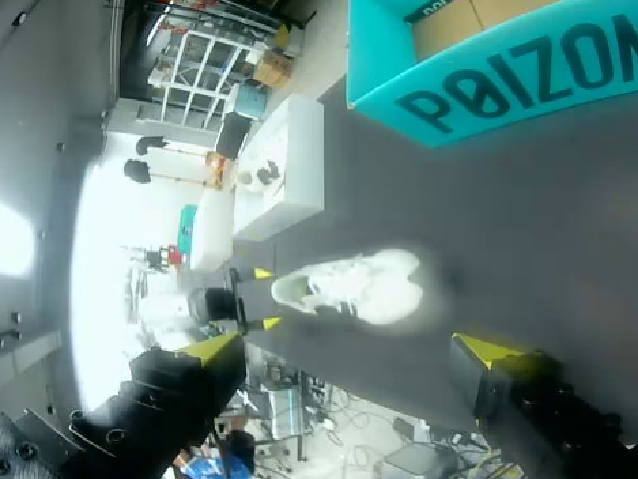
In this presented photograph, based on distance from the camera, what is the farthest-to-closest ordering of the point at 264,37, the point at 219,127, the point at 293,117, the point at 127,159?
the point at 219,127 > the point at 127,159 > the point at 264,37 > the point at 293,117

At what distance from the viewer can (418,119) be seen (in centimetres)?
31.4

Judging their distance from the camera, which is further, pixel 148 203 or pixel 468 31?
pixel 148 203

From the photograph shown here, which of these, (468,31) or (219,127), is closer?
(468,31)

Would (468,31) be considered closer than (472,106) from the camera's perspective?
No

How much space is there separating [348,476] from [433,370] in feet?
6.19

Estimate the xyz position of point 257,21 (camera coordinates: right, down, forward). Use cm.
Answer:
(-82.4, -261.0, 268.7)

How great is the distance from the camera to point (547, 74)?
0.571 feet

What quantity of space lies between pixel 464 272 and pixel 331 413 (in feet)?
6.07

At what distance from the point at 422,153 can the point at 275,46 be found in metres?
3.22

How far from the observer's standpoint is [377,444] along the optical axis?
1363 mm

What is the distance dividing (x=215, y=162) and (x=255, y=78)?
195.5 centimetres

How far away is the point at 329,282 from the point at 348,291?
0.04 metres

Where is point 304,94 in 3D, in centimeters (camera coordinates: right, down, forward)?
(-17.6, -142.0, 258.0)

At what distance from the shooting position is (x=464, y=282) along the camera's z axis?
13.02 inches

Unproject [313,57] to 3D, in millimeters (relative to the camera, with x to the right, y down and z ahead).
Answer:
(-101, -1853, 2528)

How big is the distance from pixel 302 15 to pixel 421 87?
13.142ft

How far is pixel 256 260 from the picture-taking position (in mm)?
960

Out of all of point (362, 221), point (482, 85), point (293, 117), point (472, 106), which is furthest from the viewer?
point (293, 117)

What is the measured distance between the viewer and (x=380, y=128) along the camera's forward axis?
1.630 ft

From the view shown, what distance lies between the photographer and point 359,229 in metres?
0.52

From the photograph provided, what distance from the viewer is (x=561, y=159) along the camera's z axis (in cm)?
22.6

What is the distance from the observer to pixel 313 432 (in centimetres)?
191.6
